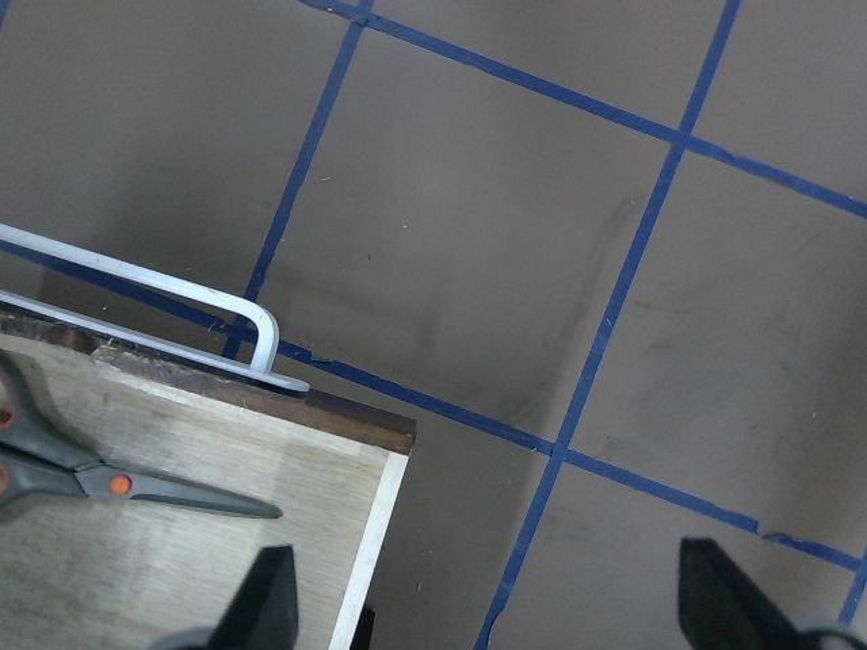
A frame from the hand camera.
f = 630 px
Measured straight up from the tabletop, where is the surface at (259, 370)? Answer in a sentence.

Its height is 0.039 metres.

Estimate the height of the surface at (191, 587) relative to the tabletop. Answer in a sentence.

Its height is 0.000 metres.

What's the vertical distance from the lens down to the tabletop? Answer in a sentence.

The camera is at 0.338 metres.

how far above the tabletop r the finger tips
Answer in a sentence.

The tips are 0.176 metres up.

